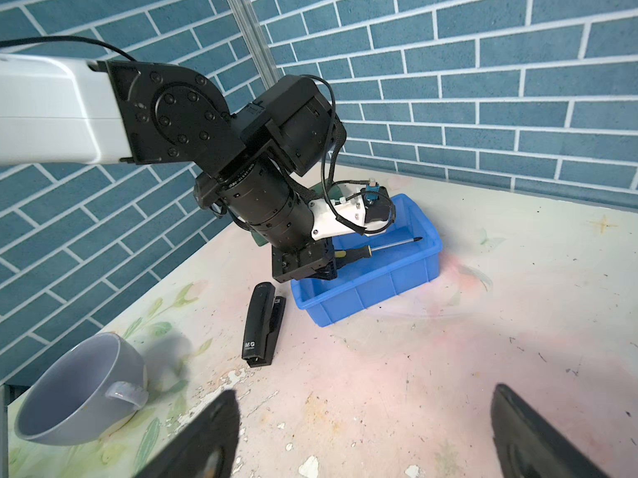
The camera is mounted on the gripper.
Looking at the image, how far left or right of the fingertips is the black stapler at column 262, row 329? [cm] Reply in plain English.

To line the gripper up with the black stapler at column 262, row 329, it needs to move 12.4 cm left.

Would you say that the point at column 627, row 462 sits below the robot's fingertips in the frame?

Yes.

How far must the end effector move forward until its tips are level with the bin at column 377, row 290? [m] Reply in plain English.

Counting only the direction the gripper points, the bin at column 377, row 290 is ahead of the jaw tips by 0.240 m.

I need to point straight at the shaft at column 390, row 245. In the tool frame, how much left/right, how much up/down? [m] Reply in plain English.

Aligning the claw with the shaft at column 390, row 245 in the gripper's own frame takes 0.052 m right and 0.109 m down.

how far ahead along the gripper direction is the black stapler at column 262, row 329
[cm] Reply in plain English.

Only counting the approach direction, the black stapler at column 262, row 329 is forward of the fingertip plane by 22.1 cm.

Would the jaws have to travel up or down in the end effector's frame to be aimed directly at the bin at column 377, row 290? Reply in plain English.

In gripper coordinates, the vertical direction toward the bin at column 377, row 290 is down.

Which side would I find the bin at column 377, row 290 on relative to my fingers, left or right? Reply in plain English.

To grasp the bin at column 377, row 290, the jaws have to slide right.

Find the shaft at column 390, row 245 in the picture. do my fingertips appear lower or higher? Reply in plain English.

The fingertips are lower in the picture.

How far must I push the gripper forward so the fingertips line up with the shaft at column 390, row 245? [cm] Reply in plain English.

Only counting the approach direction, the shaft at column 390, row 245 is forward of the fingertip plane by 30.7 cm.

